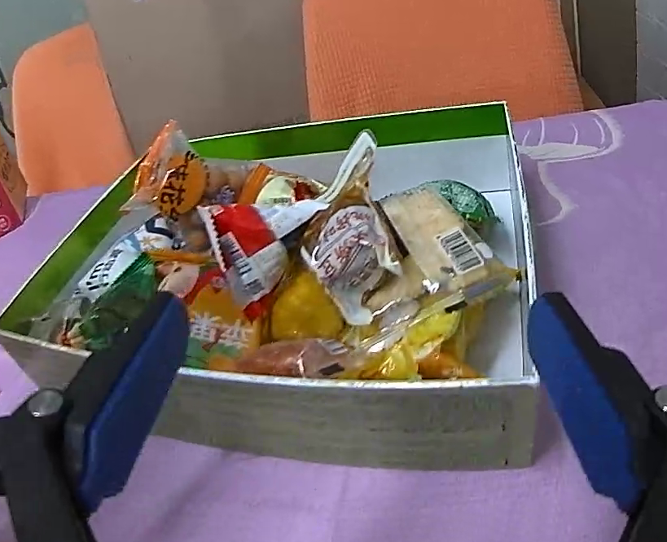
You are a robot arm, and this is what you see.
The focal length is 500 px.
Operator: Where in the image do you see a red-and-white packet, and how far from the camera (in cm)? Return JSON.
Robot: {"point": [247, 244], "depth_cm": 23.8}
Operator: How much is the distance from the snack box at (x=344, y=424) to the surface at (x=415, y=499)? (Unit: cm) Return JSON.
Robot: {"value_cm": 5.0}
Operator: Could you estimate how far the surface at (x=89, y=43) is from the camera? (Unit: cm) Return JSON.
Robot: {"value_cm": 80.7}
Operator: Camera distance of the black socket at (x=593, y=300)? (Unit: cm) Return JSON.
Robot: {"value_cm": null}
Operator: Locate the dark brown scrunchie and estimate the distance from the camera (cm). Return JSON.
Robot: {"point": null, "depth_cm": null}
